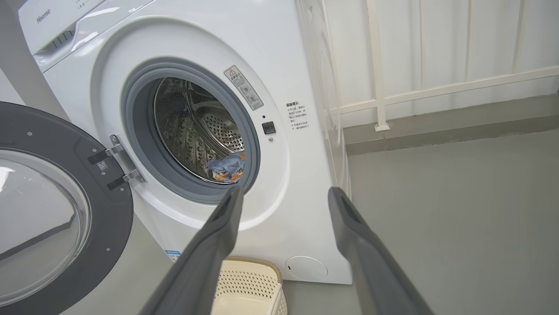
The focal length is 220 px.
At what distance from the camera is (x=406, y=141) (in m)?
1.016

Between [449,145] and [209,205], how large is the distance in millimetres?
1039

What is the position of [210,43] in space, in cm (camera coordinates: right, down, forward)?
(-10.9, -17.9, 33.9)

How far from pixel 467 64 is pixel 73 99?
1.355m

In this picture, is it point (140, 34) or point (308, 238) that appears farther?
point (308, 238)

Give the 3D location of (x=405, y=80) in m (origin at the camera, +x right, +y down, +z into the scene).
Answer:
(0.584, -0.350, 0.980)

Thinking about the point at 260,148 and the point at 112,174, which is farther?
the point at 112,174

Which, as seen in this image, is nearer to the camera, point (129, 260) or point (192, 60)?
point (192, 60)

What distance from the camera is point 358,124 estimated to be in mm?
1147

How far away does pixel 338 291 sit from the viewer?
51.2 cm

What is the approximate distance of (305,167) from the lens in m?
0.384

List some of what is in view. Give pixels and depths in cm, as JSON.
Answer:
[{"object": "white railing", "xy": [436, 88], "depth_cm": 95.0}]

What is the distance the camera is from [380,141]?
103.9cm

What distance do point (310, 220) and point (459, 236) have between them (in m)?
0.425

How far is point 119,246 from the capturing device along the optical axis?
51.1 centimetres

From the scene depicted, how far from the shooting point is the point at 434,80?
3.126ft

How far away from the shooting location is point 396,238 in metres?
0.597

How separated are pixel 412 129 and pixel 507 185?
45.2cm
